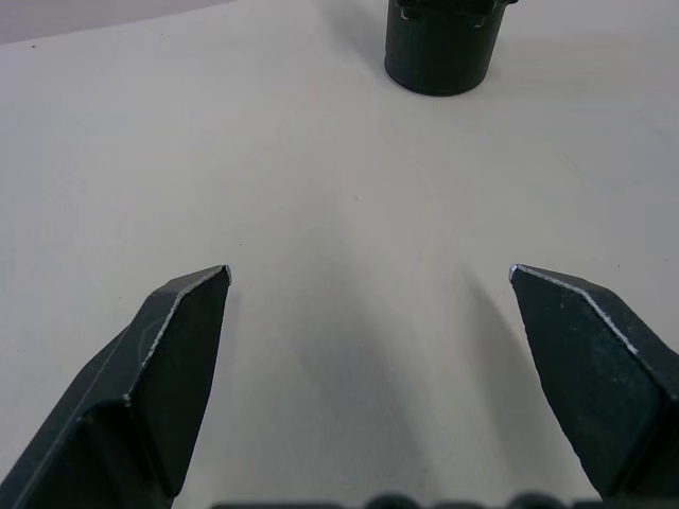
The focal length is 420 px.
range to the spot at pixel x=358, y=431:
11.0 centimeters.
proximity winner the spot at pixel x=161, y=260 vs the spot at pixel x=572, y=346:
The spot at pixel x=572, y=346.
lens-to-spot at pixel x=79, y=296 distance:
14.4 centimeters.
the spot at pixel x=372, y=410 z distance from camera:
11.3 centimeters.
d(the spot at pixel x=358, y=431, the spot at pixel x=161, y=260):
9.2 centimeters.
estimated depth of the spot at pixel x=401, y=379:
11.7 centimeters.
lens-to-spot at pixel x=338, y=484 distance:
10.3 centimeters.
